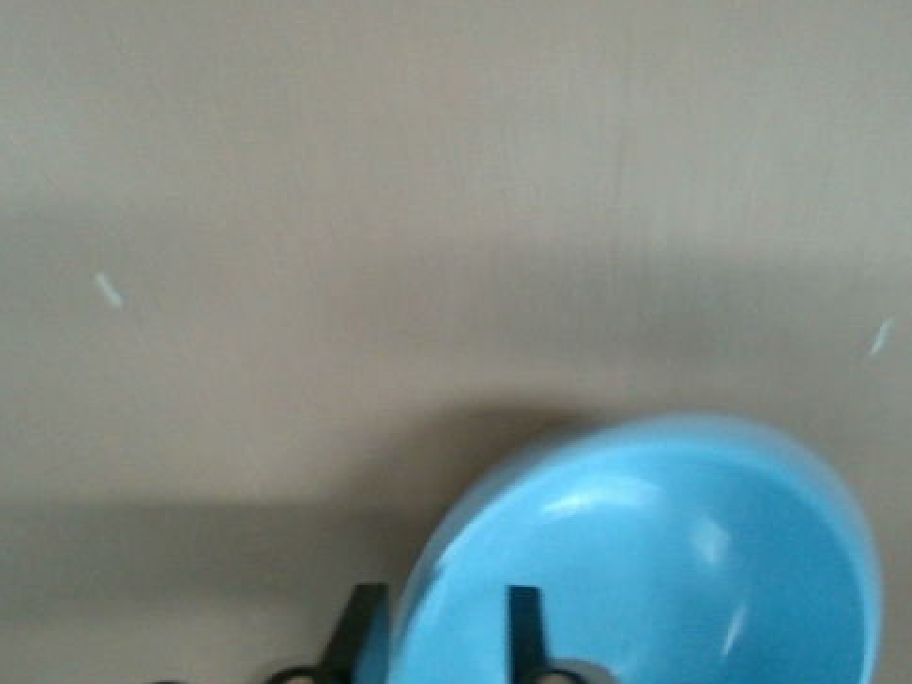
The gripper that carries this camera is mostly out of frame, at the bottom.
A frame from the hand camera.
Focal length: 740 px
The gripper needs to line up with the blue bowl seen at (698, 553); what side-to-side move does that take?
0.069m right
In the gripper's frame of reference, is the blue bowl up or down from the jaws' axis, and how much?
0.009m up
Robot self-check: advance 0.092m in gripper direction; still short of the blue bowl?
no
